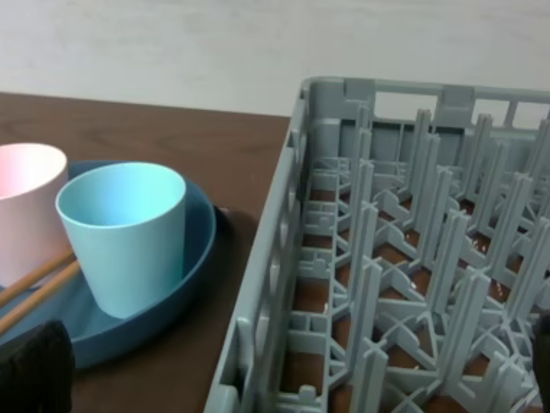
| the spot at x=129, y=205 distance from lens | 32 cm |
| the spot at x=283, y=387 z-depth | 27 cm |
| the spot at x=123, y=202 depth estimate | 32 cm |
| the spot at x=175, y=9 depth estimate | 56 cm |
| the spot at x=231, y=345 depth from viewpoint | 18 cm |
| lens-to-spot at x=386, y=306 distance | 31 cm |
